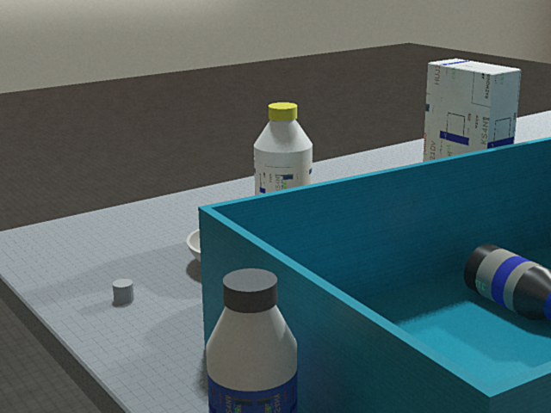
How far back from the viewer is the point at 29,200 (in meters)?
2.94

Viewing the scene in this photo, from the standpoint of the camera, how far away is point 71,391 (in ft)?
5.64

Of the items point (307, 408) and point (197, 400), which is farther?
point (197, 400)

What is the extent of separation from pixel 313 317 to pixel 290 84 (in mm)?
4649

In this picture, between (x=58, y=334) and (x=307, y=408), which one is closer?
(x=307, y=408)

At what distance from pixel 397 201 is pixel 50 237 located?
0.40 m

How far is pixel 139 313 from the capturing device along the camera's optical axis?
688mm

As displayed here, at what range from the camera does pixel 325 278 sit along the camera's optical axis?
668 mm

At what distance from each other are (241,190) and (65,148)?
2794 millimetres

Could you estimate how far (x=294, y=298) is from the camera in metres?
0.49

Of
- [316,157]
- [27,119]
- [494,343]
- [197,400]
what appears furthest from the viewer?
[27,119]

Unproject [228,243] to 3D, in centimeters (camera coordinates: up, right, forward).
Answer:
(-2.6, -3.3, 55.7)

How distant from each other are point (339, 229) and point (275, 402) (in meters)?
0.25

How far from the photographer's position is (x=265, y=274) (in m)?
0.44

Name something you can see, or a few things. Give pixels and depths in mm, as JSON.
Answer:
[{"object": "bottle", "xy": [251, 349], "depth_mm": 423}]

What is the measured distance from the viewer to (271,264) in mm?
506

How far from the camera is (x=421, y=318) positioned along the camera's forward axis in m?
0.67

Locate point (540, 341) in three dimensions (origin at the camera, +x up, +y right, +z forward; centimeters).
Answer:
(-10.8, 21.2, 62.9)
